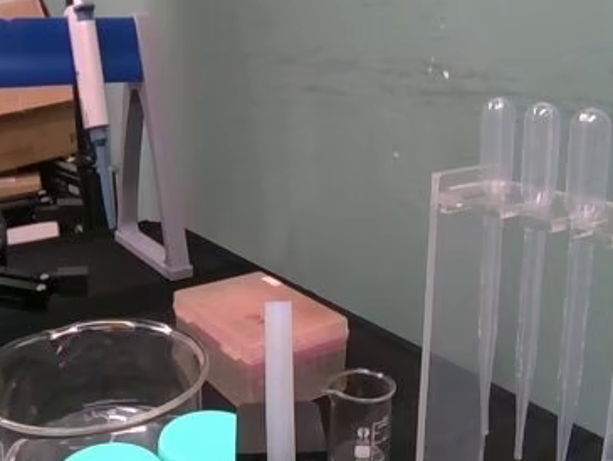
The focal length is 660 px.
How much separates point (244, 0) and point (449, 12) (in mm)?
471

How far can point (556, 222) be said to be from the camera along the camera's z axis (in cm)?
26.4

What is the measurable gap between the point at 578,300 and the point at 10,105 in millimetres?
1776

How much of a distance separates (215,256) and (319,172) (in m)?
0.364

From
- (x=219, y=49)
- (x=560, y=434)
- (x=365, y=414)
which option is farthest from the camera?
(x=219, y=49)

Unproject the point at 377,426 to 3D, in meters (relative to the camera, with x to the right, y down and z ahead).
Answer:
(0.039, 0.112, 0.392)

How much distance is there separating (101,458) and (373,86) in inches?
31.08

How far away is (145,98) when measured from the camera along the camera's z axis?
66.7 cm

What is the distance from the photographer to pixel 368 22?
0.909 meters

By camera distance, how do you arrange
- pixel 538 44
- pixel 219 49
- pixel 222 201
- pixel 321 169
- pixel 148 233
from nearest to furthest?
pixel 538 44 < pixel 148 233 < pixel 321 169 < pixel 219 49 < pixel 222 201

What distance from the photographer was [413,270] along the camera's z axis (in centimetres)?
93.6

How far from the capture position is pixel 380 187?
0.957m

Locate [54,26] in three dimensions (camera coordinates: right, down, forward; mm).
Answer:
(-245, -199, 611)

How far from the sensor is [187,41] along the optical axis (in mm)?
1347

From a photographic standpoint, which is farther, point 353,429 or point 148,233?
point 148,233

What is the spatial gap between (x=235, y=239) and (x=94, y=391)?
1032 millimetres

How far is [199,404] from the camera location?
26.1 centimetres

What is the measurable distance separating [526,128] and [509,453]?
0.230 meters

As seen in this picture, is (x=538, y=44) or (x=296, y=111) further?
(x=296, y=111)

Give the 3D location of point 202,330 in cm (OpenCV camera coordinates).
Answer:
(-7.6, 7.2, 47.8)

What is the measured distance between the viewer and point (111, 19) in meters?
0.654

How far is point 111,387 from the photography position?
1.011ft

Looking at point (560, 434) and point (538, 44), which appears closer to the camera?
point (560, 434)
